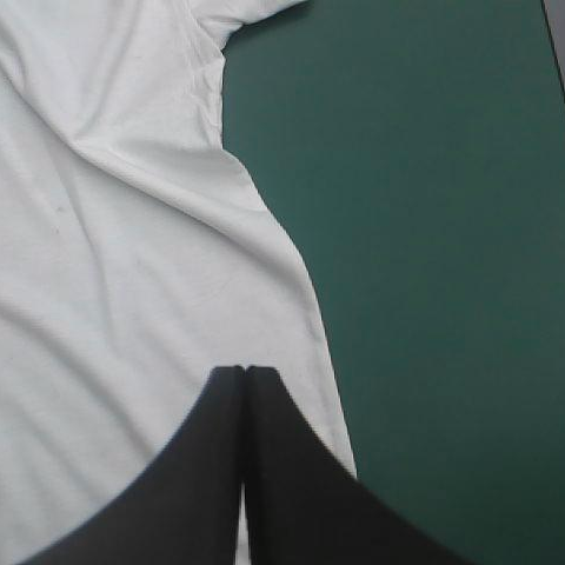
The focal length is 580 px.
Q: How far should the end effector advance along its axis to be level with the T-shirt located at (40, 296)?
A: 22.3cm
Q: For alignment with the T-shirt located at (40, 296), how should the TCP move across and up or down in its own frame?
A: left 12.3cm / down 7.7cm
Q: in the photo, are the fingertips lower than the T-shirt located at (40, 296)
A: yes
